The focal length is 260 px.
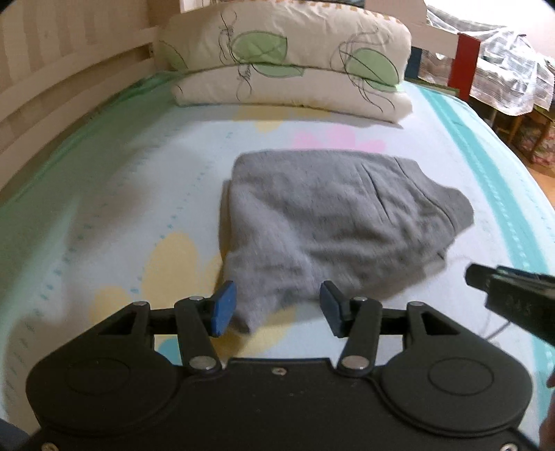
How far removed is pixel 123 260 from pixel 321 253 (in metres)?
0.188

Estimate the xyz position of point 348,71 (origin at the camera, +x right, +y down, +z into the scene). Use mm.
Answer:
(141, -337, 470)

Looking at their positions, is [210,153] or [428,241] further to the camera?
[210,153]

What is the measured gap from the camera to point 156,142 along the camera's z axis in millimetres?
393

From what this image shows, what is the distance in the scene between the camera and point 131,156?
14.19 inches

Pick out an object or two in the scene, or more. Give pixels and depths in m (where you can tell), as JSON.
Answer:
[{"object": "grey pants", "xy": [329, 221], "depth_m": 0.217}, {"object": "wooden headboard", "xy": [61, 80]}]

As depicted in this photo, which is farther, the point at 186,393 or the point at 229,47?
the point at 229,47

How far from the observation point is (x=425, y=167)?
0.349 m

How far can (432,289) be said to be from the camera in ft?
0.653

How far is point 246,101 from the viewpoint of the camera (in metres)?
0.524

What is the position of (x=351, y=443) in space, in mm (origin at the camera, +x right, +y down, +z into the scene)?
(13, 42, 36)

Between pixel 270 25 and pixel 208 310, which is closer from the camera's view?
pixel 208 310

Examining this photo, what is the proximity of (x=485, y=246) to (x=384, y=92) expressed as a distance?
0.393 m

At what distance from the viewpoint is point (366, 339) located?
7.1 centimetres

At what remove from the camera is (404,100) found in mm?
474

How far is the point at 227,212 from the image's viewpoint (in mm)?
263

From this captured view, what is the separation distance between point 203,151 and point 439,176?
0.355 m

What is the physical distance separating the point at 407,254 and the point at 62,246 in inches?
14.41
